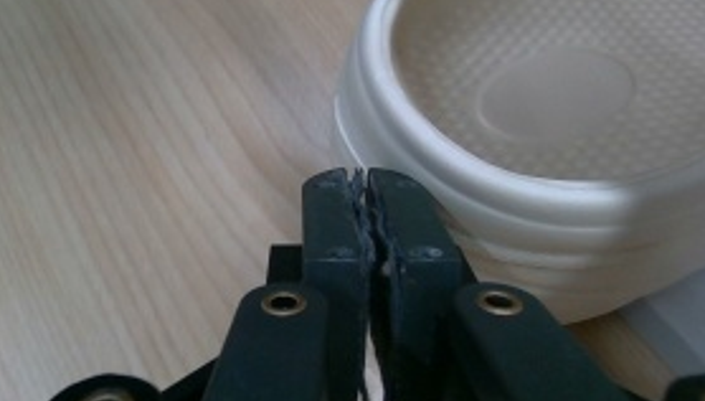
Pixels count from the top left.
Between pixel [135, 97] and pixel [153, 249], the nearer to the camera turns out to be pixel [153, 249].
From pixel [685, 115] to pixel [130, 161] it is 0.169 metres.
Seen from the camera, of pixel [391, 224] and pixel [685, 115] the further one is pixel [685, 115].
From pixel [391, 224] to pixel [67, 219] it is 0.116 metres.
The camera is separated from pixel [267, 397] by 0.057 metres.
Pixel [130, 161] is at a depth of 0.169 metres.
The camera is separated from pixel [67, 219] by 0.159 metres.
